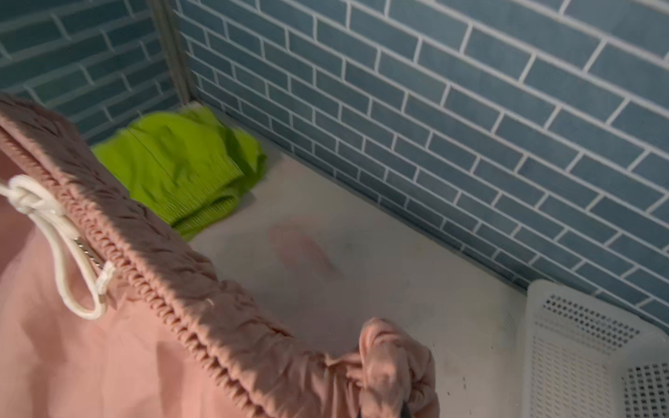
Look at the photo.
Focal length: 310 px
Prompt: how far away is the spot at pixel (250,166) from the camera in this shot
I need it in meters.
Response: About 0.689 m

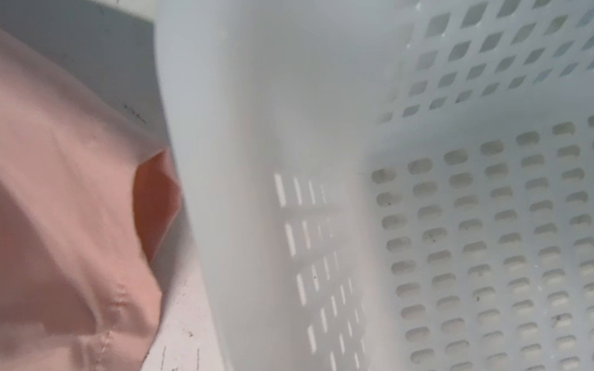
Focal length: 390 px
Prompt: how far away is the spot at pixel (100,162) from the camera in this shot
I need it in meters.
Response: About 0.125 m

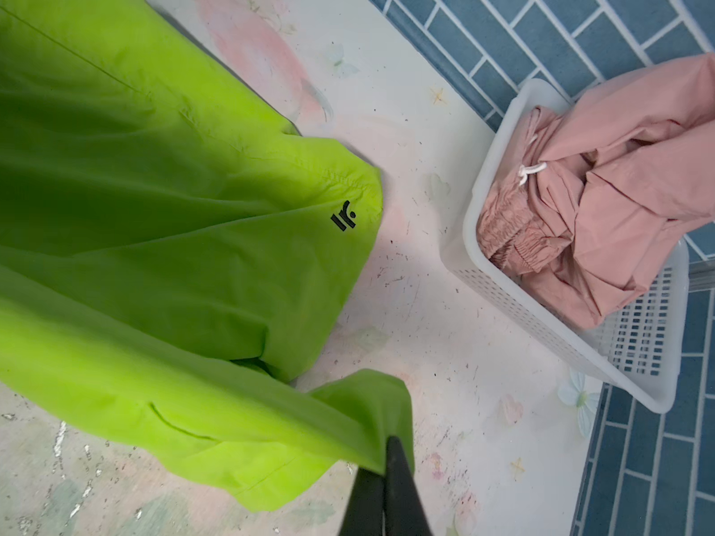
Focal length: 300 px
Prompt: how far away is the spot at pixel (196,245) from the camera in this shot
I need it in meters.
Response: About 0.275 m

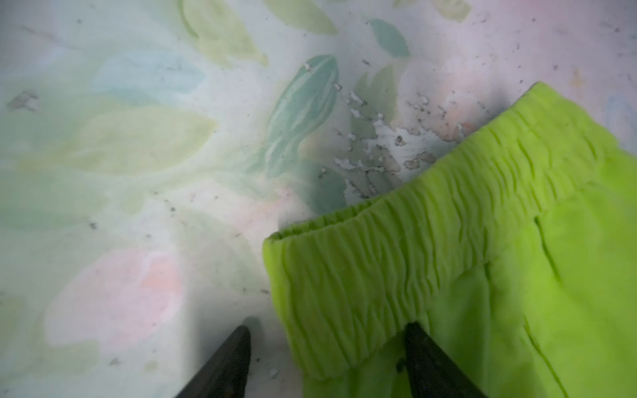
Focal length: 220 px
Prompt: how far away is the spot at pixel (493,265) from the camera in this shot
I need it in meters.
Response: About 0.125 m

